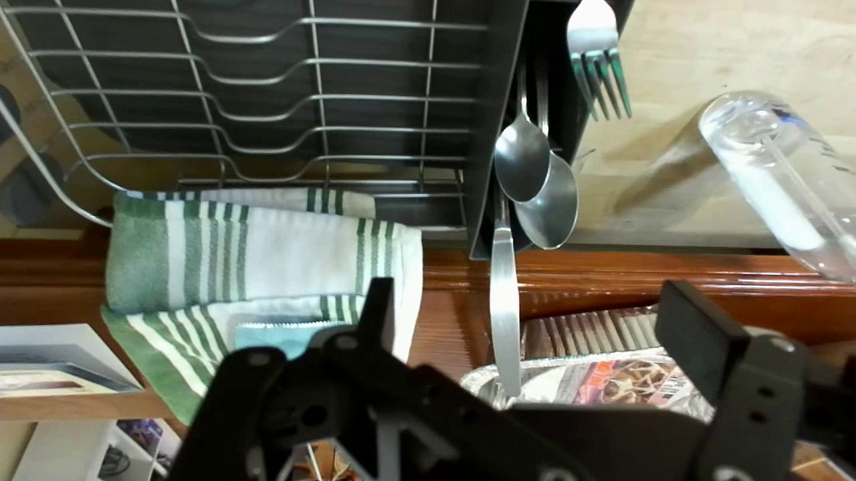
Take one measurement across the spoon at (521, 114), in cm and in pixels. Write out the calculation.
Real size: about 9.8 cm
Edge pixels: (521, 47), (521, 201)
Size in the image = 201 - 47 = 154 px
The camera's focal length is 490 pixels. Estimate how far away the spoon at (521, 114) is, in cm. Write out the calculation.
Distance from the camera = focal length * real size / size in the image = 490 * 9.8 / 154 = 31.2 cm
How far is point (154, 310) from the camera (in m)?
0.383
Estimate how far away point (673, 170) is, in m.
0.545
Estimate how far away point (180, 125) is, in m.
0.393
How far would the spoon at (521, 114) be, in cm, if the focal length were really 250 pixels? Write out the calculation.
Distance from the camera = focal length * real size / size in the image = 250 * 9.8 / 154 = 15.9 cm
